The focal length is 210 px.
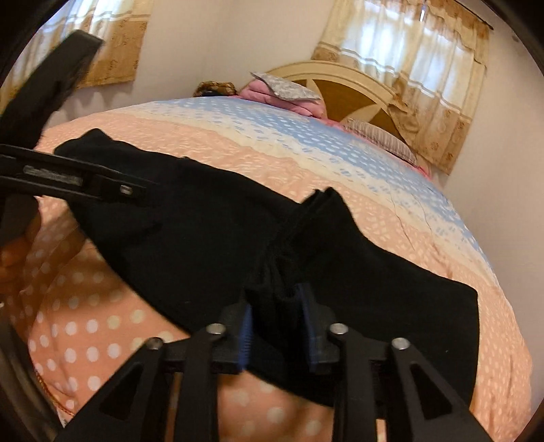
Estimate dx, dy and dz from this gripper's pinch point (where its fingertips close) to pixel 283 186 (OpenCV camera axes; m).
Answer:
(0.012, -0.099, 0.138)

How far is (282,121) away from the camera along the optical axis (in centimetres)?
71.9

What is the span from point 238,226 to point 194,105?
74.9 centimetres

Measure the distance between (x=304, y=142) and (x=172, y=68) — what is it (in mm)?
1645

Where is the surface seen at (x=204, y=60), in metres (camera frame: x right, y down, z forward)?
(-0.677, -1.694, 1.422)

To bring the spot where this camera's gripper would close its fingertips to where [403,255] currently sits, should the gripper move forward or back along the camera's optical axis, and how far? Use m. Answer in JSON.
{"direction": "forward", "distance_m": 0.089}

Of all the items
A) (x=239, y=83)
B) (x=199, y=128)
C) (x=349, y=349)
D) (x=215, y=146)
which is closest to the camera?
(x=349, y=349)

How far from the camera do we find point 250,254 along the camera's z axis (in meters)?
0.134

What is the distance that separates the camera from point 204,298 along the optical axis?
4.27 inches

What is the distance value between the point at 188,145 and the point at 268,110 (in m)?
0.762

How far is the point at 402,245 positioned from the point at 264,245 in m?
0.202

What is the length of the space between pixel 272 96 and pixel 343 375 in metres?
1.408

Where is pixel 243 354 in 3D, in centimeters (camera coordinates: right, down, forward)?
(-1.1, 4.3, 6.6)

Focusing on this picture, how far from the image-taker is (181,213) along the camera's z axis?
0.152m

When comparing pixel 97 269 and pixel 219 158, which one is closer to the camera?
pixel 97 269

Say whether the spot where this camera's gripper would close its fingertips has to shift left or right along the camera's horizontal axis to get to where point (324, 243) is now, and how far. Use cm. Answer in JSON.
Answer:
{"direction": "right", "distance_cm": 3.0}

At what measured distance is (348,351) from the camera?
0.061m

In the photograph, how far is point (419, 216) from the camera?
0.368 metres

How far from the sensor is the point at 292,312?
0.095 meters

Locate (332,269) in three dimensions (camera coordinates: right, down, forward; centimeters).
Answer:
(3.6, 2.2, 12.6)

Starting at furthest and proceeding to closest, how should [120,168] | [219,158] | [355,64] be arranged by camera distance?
[355,64]
[219,158]
[120,168]

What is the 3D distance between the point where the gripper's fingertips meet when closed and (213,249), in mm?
49

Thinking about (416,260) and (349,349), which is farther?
(416,260)

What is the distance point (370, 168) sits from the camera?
54.3 cm

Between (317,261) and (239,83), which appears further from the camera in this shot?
(239,83)

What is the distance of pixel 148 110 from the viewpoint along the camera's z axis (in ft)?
1.599

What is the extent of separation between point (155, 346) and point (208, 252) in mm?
78
